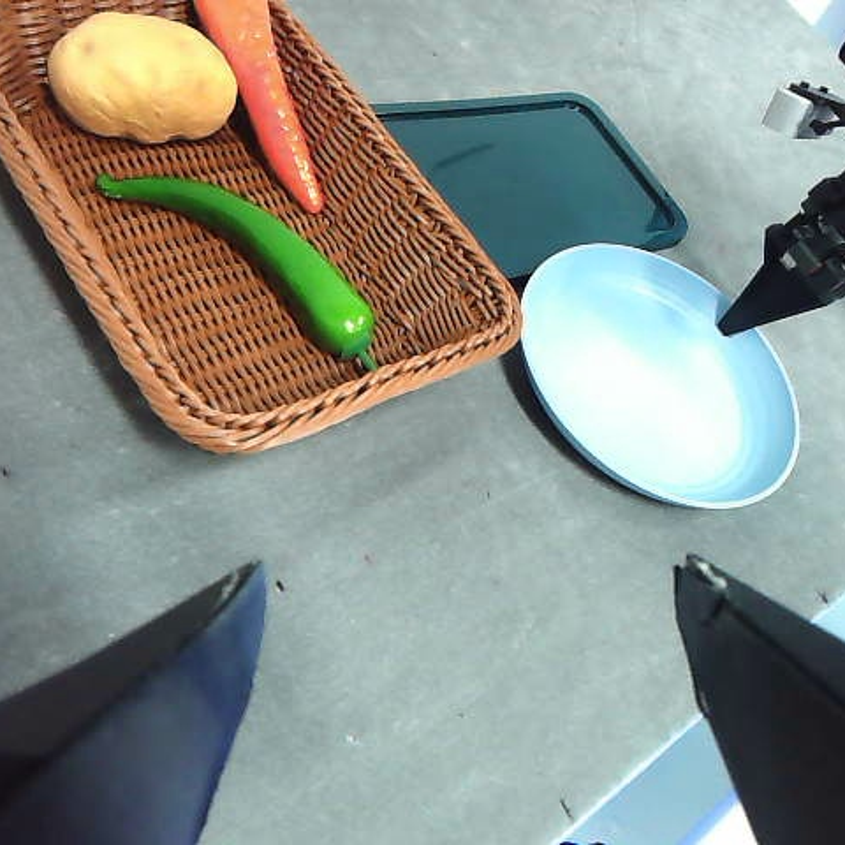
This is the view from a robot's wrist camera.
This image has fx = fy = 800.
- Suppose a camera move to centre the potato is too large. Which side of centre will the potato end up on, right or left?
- right
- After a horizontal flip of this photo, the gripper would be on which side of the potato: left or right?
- left
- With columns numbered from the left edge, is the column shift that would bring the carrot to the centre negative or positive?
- positive
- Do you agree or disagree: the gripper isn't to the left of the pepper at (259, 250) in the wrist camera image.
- agree
